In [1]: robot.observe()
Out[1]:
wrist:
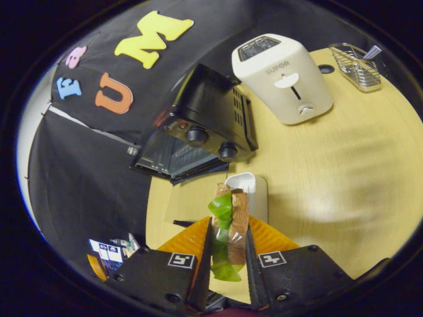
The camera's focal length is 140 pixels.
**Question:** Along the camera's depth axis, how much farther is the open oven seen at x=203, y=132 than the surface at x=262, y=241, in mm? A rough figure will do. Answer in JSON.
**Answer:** {"result_mm": 136}

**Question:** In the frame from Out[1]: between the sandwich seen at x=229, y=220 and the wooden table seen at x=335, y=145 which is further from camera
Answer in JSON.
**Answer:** {"result": "wooden table"}

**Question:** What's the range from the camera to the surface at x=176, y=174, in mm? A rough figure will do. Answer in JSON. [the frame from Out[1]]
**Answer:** {"result_mm": 467}

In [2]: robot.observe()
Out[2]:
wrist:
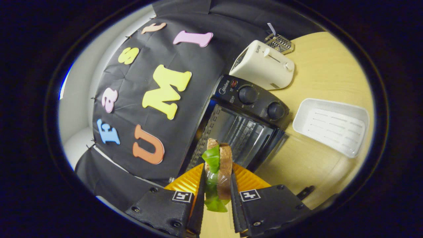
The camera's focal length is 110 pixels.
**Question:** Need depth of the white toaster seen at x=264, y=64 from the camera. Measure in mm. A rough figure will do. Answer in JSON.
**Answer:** {"result_mm": 217}

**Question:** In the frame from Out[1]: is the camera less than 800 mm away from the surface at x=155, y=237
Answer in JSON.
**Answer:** {"result": true}

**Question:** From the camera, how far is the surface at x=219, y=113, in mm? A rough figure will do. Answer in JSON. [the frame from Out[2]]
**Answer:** {"result_mm": 208}

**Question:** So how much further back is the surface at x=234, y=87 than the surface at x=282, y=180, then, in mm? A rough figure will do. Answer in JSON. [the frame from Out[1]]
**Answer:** {"result_mm": 112}

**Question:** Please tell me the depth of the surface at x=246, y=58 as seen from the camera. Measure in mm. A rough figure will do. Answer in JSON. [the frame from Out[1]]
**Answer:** {"result_mm": 175}

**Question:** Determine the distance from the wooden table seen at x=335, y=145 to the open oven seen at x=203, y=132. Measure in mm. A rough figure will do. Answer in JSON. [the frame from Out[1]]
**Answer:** {"result_mm": 225}

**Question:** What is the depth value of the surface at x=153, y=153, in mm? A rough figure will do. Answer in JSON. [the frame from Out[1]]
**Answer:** {"result_mm": 468}

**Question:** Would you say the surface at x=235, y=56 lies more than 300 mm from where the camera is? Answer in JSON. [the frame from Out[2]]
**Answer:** {"result": true}

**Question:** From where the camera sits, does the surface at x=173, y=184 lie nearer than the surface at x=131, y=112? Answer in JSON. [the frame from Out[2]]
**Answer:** {"result": true}

